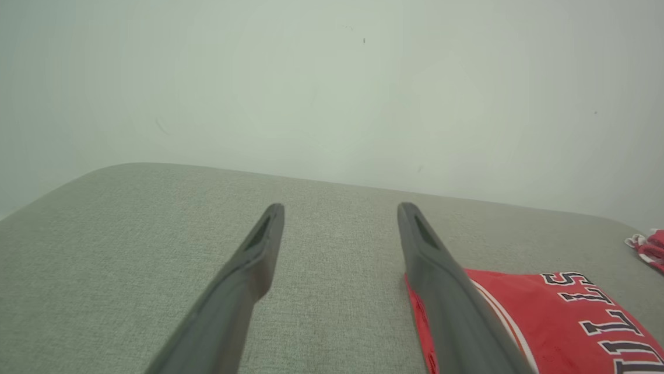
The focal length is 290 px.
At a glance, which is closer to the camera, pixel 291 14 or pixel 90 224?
pixel 90 224

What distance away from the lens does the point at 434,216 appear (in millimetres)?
419

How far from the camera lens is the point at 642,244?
413 millimetres

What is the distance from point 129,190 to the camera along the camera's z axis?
0.384 m

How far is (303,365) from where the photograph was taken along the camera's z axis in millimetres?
196

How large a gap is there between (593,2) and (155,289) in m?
0.873

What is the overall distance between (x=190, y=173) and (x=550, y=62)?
74.2cm

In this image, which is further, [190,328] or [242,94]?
[242,94]

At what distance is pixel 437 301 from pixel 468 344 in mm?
14

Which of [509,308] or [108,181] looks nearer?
[509,308]

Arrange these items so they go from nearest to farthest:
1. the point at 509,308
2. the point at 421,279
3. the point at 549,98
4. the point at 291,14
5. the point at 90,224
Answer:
the point at 421,279 < the point at 509,308 < the point at 90,224 < the point at 291,14 < the point at 549,98

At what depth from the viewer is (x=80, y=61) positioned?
55.2cm

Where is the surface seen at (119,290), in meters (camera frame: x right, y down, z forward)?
(-0.178, 0.087, 0.228)

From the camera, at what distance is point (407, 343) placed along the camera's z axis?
21.9cm

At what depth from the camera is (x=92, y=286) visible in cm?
22.8

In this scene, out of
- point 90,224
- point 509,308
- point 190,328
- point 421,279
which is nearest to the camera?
point 190,328

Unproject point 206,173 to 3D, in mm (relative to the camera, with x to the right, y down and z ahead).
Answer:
(-204, -22, 463)

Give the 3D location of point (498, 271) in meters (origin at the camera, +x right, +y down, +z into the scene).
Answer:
(0.193, 0.097, 0.314)

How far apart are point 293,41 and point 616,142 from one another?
79.9 cm

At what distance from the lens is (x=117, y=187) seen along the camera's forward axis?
1.275ft

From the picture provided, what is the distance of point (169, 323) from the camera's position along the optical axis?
0.208m

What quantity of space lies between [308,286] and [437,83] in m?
0.518
